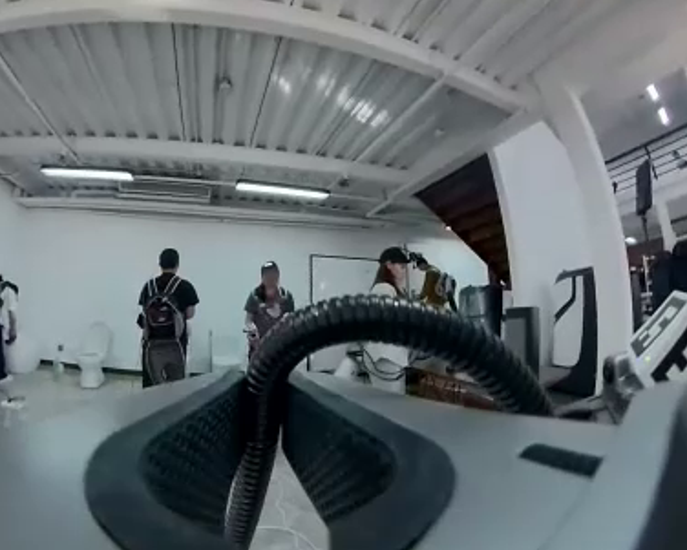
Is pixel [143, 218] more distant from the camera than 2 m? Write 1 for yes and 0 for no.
1
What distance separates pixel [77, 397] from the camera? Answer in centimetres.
197.2 cm.
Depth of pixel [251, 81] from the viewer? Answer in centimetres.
175.7 cm.
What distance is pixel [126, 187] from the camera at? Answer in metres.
2.740 m.
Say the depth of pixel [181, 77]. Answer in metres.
1.530 m.
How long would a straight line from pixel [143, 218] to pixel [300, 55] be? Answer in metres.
3.263 m.
